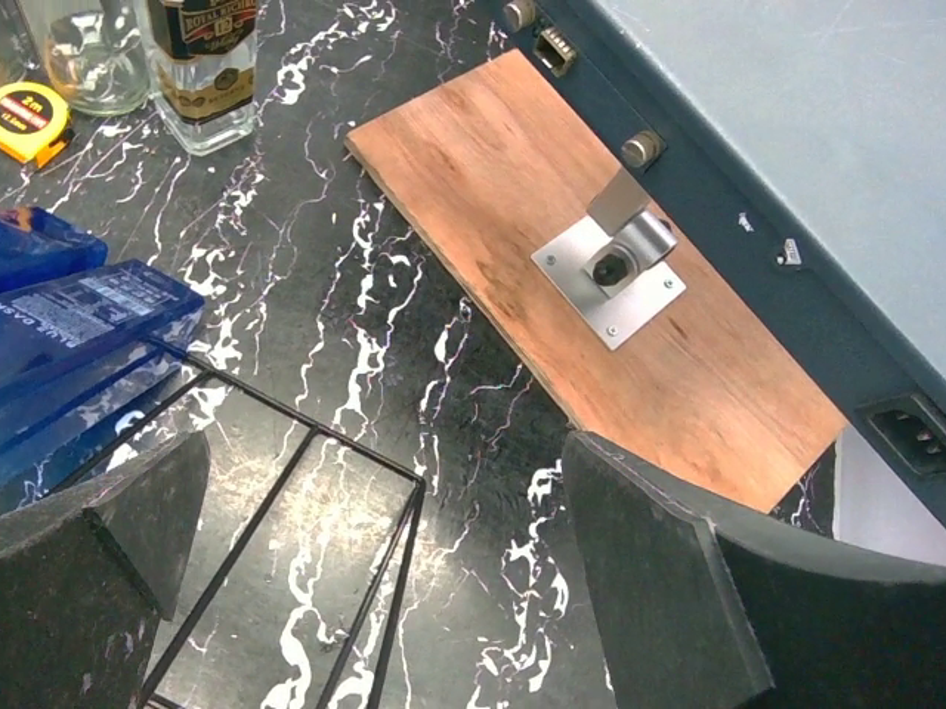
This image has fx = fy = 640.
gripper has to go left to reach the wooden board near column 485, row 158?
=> No.
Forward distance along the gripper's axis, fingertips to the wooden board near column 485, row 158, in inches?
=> 16
